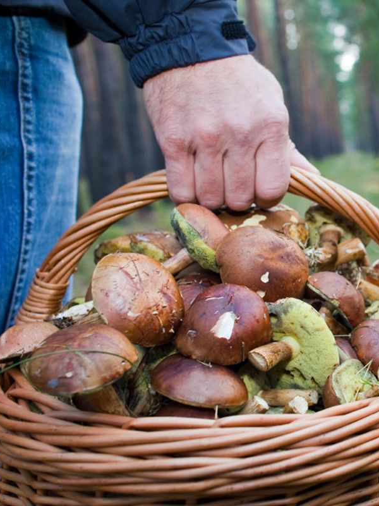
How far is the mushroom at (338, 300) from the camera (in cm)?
55.3
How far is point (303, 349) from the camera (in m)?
0.527
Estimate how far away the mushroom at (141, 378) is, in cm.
50.7
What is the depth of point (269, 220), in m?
0.608
